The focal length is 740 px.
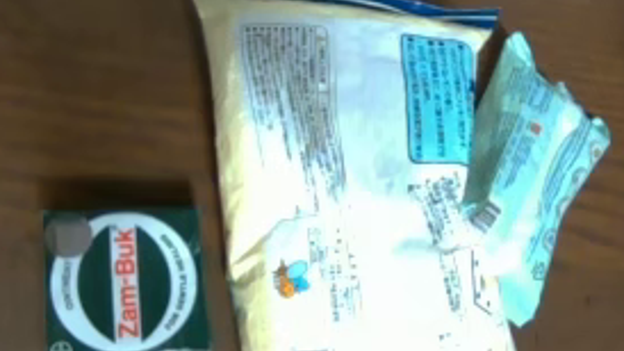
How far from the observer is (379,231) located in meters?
0.302

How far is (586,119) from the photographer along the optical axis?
371 millimetres

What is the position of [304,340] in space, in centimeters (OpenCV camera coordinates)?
(-0.3, 6.8, 30.2)

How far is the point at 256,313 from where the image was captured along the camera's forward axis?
0.310 metres

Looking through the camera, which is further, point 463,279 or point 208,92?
point 208,92

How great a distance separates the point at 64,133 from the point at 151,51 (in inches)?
2.13

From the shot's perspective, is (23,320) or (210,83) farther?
(210,83)

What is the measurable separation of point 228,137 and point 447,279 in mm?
108

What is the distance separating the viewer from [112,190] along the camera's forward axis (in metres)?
0.330

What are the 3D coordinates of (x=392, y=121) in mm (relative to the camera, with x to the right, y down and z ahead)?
(32, -21, 293)

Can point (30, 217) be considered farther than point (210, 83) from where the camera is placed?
No

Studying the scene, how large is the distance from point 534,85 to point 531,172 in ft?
0.151

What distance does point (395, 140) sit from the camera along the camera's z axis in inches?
11.54

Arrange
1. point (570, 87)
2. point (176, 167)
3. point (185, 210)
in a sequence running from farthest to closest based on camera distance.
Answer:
1. point (570, 87)
2. point (176, 167)
3. point (185, 210)

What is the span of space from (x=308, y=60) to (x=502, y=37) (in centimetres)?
14.9

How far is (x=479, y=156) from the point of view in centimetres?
35.0

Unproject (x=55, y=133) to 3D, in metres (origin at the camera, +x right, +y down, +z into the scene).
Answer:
(-0.109, -0.017, 0.329)

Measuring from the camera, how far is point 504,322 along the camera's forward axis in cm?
31.1

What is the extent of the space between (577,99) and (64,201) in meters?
0.272

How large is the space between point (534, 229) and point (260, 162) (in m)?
0.138

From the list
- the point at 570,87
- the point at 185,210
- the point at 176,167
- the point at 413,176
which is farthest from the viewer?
the point at 570,87

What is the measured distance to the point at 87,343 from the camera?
11.38 inches

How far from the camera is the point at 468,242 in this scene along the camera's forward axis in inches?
11.89
